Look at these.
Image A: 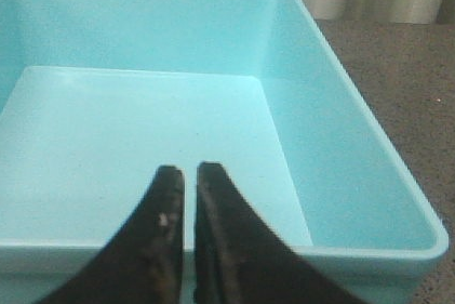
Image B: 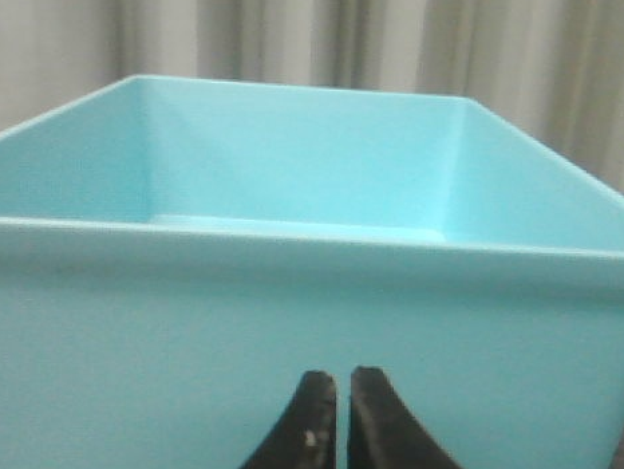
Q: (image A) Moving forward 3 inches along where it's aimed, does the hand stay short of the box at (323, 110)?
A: Yes.
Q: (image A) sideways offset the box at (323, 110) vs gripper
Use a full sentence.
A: The sideways correction needed to align the end effector with the box at (323, 110) is 3 inches right.
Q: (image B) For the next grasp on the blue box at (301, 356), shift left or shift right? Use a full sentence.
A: To reach the blue box at (301, 356), the hand has to go left.
